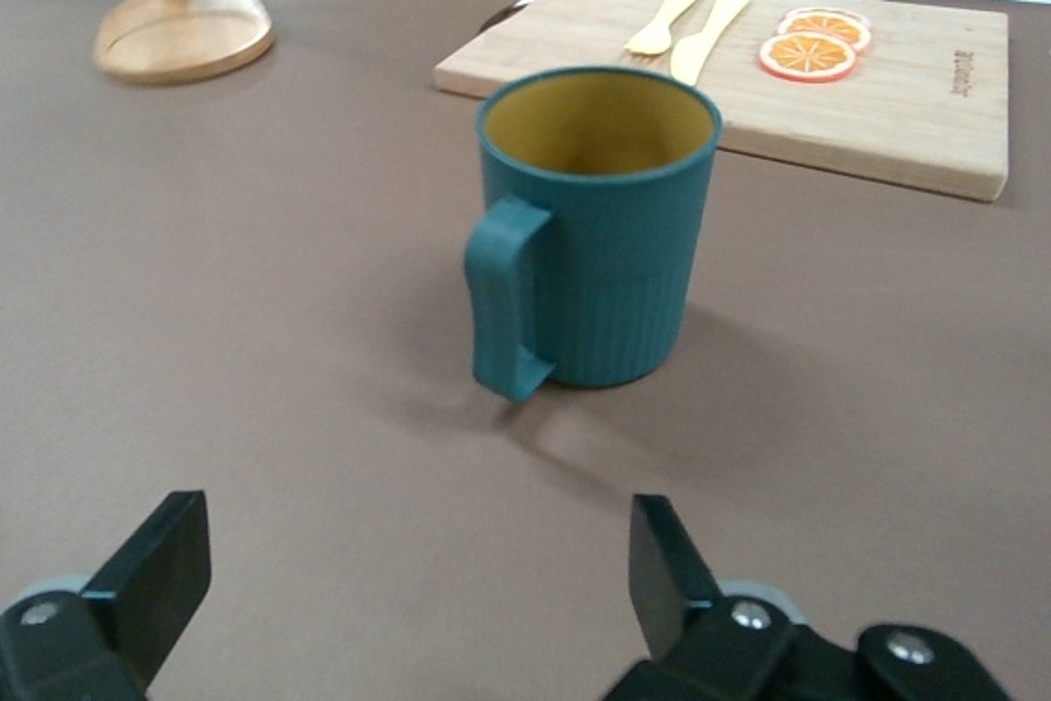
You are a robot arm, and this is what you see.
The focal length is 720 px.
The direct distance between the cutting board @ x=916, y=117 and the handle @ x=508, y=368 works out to 11.8 inches.
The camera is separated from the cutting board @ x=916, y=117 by 15.5 inches.
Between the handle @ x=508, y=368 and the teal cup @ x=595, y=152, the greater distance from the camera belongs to the teal cup.
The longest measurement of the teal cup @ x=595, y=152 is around 4.7 inches.
